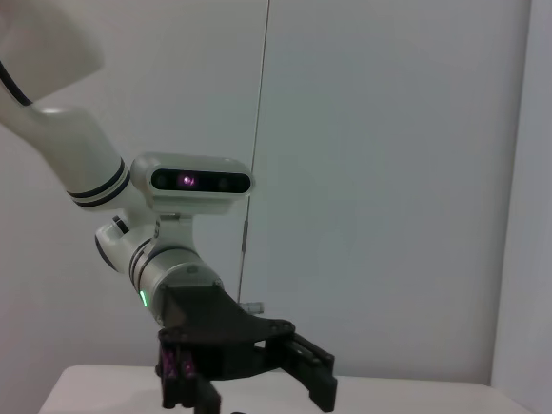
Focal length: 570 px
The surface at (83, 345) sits 715 millimeters from the camera.
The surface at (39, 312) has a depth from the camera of 706 millimeters.
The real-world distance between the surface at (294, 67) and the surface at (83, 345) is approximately 428 millimeters.
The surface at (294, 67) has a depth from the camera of 698 millimeters.
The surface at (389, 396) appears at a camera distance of 665 millimeters.
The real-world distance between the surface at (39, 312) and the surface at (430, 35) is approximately 584 millimeters.
